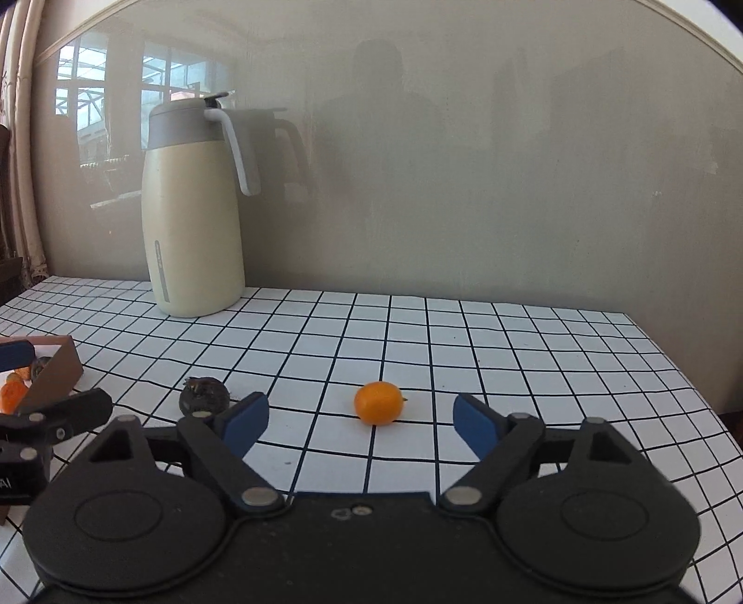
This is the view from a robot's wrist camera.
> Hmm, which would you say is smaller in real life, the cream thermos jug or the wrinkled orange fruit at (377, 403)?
wrinkled orange fruit
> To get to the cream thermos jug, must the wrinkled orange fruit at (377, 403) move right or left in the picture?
left
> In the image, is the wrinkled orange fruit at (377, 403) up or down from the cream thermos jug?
down
